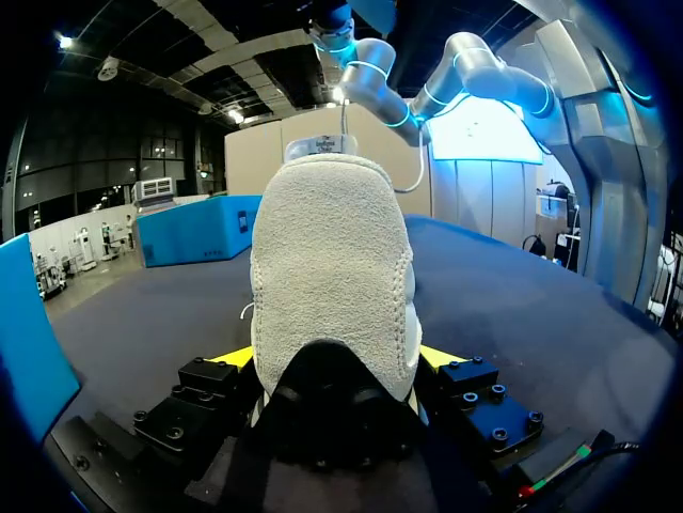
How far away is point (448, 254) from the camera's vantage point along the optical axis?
0.38 metres

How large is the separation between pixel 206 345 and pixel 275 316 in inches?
5.61

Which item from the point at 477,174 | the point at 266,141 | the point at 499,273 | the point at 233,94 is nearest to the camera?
the point at 499,273

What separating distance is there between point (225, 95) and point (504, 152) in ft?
20.70

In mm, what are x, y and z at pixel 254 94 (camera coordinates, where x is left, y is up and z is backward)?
(2304, 4526, -4558)

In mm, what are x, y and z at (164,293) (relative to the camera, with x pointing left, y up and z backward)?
(284, -51, -285)

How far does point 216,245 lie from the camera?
449 millimetres

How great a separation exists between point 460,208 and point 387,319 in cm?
247.8

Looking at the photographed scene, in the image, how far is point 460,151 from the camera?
1.63 meters

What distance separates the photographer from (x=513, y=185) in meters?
1.82

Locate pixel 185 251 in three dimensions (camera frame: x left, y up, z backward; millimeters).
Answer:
(370, 24, -449)

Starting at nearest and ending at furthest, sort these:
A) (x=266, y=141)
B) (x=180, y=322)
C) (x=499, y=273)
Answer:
(x=180, y=322) → (x=499, y=273) → (x=266, y=141)

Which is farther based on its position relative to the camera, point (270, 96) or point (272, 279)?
point (270, 96)

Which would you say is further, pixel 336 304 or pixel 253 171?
pixel 253 171

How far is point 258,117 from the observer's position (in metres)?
5.57

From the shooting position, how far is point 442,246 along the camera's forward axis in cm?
44.1

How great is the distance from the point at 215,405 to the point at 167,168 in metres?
6.77

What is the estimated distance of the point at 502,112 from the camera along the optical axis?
120.8 cm

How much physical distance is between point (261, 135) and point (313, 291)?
2.83 metres

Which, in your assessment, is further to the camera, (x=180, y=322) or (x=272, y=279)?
(x=180, y=322)

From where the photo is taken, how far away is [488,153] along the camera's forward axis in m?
1.46

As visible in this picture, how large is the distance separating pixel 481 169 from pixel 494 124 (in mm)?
680

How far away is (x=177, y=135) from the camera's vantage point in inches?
173.19
